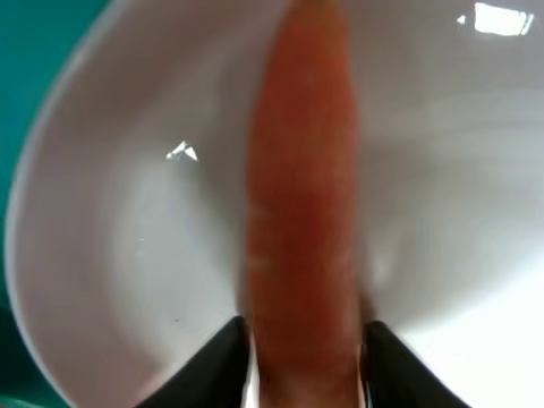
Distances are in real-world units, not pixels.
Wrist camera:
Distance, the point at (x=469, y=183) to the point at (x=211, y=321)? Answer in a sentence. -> A string stretched from the point at (x=469, y=183) to the point at (x=211, y=321) would measure 71 millimetres.
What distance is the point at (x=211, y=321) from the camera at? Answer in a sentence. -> The point at (x=211, y=321) appears at a camera distance of 97 millimetres.
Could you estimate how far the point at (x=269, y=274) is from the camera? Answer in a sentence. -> The point at (x=269, y=274) appears at a camera distance of 81 millimetres.
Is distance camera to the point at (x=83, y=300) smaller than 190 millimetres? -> Yes
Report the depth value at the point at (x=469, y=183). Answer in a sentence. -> The point at (x=469, y=183) sits 76 millimetres from the camera.
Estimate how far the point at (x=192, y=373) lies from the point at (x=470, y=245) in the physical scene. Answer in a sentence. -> The point at (x=470, y=245) and the point at (x=192, y=373) sit about 67 millimetres from each other.
